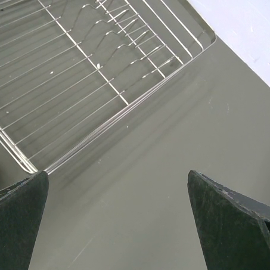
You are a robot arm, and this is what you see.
The left-right offset of the rack at (70,71) with respect to the end effector is 93 mm left.
In the gripper's forward direction, the gap from the tips to the rack at (70,71) measures 301 mm.
